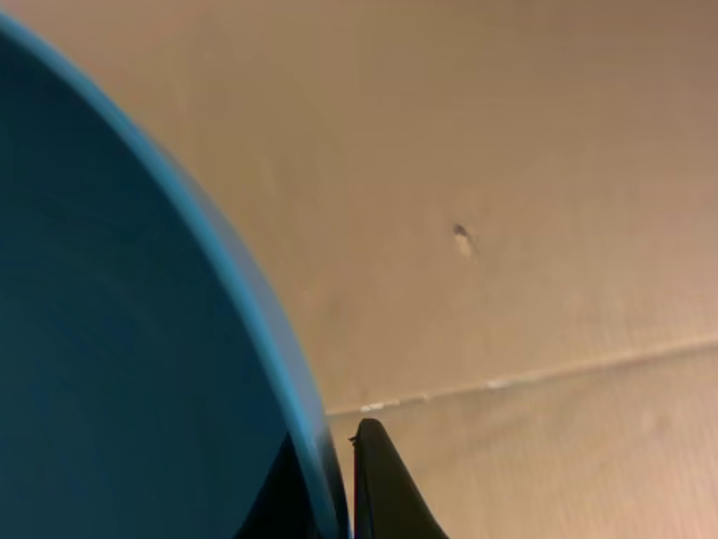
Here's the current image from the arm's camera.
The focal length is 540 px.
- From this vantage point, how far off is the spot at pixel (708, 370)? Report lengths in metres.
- ~0.369 m
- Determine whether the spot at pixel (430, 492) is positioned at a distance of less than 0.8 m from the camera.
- yep
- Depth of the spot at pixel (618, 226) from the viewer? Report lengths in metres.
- ~0.374 m
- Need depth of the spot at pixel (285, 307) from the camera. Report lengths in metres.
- ~0.427 m
